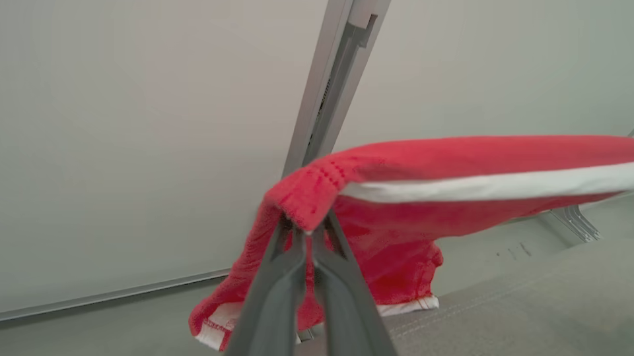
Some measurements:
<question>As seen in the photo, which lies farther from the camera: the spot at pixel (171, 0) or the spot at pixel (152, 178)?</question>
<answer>The spot at pixel (152, 178)</answer>
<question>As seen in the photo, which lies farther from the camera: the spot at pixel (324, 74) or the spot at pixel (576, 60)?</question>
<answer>The spot at pixel (576, 60)</answer>
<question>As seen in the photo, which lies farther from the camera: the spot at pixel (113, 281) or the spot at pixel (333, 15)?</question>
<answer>The spot at pixel (113, 281)</answer>
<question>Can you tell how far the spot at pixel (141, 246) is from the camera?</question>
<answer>41.3 cm</answer>
